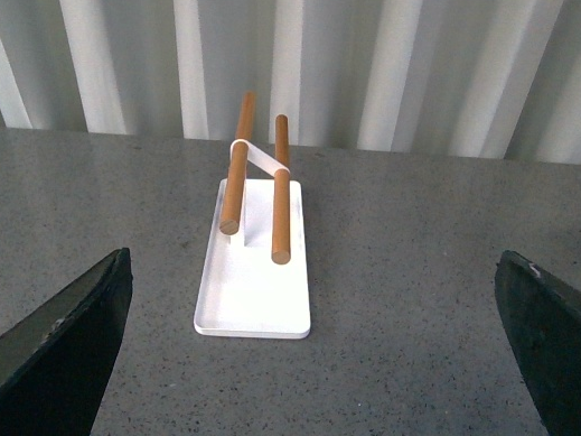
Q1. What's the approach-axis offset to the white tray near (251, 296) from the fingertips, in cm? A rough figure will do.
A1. 25 centimetres

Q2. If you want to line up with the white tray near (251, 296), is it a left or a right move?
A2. left

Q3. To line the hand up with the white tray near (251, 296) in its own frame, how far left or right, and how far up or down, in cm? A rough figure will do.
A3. left by 3 centimetres; down by 26 centimetres

